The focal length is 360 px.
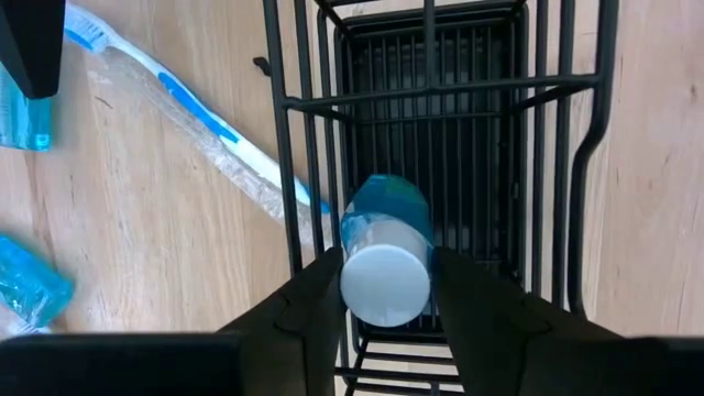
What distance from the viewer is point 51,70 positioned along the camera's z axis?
13.0cm

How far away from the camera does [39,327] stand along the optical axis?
0.759ft

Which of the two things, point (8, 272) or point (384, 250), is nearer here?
point (384, 250)

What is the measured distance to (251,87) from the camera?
0.188m

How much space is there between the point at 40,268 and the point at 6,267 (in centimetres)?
1.8

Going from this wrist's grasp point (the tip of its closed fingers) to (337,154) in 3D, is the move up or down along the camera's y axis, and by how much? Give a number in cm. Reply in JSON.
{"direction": "up", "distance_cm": 4.2}

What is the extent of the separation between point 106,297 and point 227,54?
180 millimetres

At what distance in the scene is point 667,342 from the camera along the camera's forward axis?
0.035 metres

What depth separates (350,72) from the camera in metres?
0.164

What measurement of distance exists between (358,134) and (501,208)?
78 millimetres

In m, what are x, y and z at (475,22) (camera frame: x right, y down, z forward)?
(0.052, -0.076, 0.152)

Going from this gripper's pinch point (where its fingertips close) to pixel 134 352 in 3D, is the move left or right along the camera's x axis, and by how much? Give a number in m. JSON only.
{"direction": "left", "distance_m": 0.032}

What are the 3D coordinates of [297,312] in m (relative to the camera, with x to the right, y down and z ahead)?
(-0.010, 0.021, 0.064)

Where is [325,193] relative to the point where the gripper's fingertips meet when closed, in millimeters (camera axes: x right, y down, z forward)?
(-26, -22, 83)

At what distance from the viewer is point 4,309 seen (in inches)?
10.01

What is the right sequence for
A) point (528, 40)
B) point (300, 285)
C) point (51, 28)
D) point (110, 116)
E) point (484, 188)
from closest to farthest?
1. point (300, 285)
2. point (51, 28)
3. point (528, 40)
4. point (484, 188)
5. point (110, 116)

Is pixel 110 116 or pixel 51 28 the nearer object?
pixel 51 28

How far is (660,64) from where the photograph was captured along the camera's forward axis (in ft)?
0.501

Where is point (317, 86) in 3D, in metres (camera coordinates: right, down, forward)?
(-0.019, -0.058, 0.182)

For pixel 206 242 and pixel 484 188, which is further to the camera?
pixel 206 242

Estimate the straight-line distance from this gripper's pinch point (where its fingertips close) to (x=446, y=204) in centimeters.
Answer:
7.7

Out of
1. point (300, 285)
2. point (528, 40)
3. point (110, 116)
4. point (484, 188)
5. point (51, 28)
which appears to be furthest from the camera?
point (110, 116)

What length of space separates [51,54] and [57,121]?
11.1 centimetres

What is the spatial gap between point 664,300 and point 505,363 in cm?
16.5

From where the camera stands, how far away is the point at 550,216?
0.172 m

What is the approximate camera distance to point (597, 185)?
167 mm
